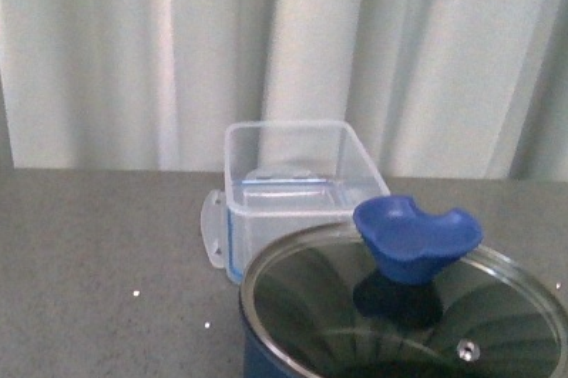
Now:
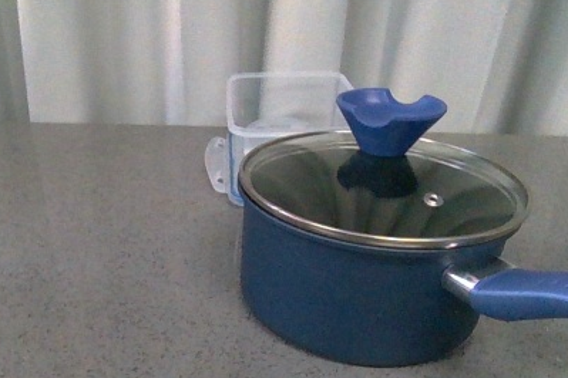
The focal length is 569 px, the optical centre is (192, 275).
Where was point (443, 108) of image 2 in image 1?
[478, 234]
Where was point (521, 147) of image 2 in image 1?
[540, 197]
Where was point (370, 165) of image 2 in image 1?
[392, 292]
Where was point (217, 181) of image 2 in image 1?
[214, 253]
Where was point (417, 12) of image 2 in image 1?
[429, 53]
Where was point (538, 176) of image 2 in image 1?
[561, 237]
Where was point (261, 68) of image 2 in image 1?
[260, 113]
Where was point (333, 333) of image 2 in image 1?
out of view
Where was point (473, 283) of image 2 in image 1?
out of view
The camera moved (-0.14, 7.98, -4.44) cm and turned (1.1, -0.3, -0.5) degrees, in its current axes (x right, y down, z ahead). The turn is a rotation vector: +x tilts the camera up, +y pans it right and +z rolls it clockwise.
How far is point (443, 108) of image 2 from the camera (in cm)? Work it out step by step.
Match in image 1: (478, 234)
Lens distortion: small
Corrected for the turn = (478, 234) rotated by (-1.1, 0.3, 0.5) degrees = (482, 247)
Disparity in y = 247 - 108 = 139 px
Pixels from centre = 247 - 275 = -28 px
Depth = (focal length * move down - pixels from centre * move ahead) / disparity = (569 * 7.98 - (-28) * (-4.44)) / 139 = (4540.62 - 124.32) / 139 = 4416.3 / 139 = 31.8 cm
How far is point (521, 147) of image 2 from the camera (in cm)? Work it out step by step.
Match in image 1: (540, 197)
Lens distortion: small
Corrected for the turn = (540, 197) rotated by (-1.1, 0.3, 0.5) degrees = (544, 211)
Disparity in y = 211 - 147 = 64 px
Pixels from centre = 211 - 275 = -64 px
Depth = (focal length * move down - pixels from centre * move ahead) / disparity = (569 * 7.98 - (-64) * (-4.44)) / 64 = (4540.62 - 284.16) / 64 = 4256.46 / 64 = 66.5 cm
